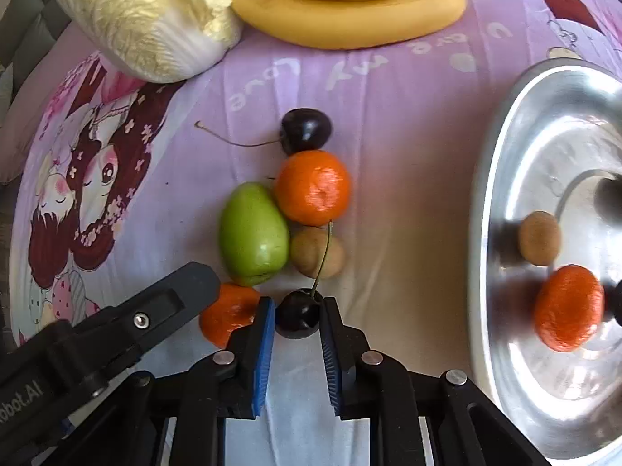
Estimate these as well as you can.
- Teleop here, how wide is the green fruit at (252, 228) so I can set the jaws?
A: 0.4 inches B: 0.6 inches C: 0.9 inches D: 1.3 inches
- D
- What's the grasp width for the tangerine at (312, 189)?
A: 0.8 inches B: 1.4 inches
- B
